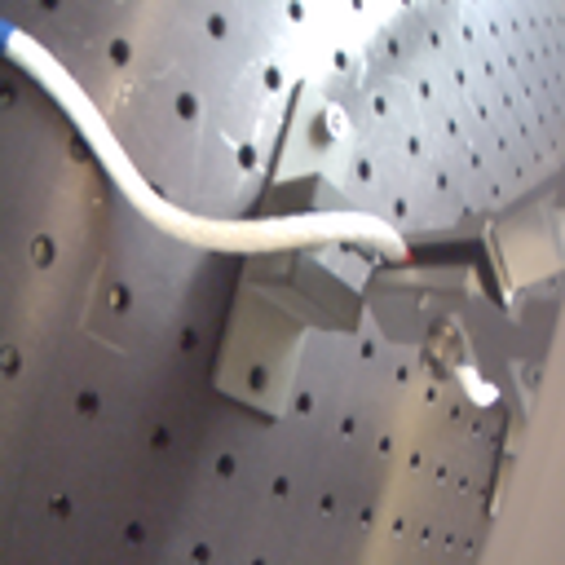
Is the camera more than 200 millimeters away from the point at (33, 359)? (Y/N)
N

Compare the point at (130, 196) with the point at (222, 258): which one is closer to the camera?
The point at (130, 196) is the nearer one.

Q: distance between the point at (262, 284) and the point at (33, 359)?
The distance is about 70 millimeters.

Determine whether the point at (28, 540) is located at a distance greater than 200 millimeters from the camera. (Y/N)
N

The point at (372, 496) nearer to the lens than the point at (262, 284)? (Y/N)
N

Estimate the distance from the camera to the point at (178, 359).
It's roughly 140 millimeters from the lens.

